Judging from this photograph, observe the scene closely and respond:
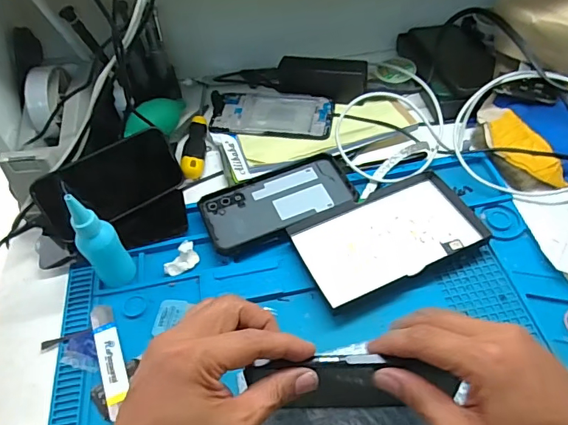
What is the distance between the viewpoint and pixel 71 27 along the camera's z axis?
21.11 inches

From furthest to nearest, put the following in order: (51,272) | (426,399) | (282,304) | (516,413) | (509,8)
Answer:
(509,8) > (51,272) > (282,304) > (426,399) > (516,413)

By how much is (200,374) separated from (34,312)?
0.273 metres

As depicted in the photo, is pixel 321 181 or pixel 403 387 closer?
pixel 403 387

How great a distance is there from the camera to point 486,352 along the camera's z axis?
26.5 cm

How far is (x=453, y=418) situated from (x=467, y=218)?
0.245m

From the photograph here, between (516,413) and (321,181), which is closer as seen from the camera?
(516,413)

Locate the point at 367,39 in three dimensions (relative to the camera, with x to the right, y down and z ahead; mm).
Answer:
(127, -264, 699)

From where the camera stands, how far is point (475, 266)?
456 mm

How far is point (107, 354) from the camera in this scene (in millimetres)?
418

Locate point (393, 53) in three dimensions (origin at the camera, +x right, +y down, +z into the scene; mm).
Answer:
(167, -245, 703)

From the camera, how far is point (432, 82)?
593 millimetres

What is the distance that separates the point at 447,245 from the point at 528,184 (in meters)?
0.133

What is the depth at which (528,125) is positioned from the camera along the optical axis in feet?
1.783

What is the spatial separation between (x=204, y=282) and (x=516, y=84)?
1.444 feet

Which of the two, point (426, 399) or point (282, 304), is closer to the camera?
point (426, 399)

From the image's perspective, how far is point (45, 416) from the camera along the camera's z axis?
1.296 feet

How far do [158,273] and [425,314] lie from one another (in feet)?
0.911

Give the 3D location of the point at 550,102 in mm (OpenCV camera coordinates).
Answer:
(315, -130, 541)

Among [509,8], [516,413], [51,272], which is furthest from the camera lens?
[509,8]

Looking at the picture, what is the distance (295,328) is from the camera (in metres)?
0.425

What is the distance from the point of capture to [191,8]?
651mm

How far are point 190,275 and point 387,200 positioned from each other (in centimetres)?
22.4
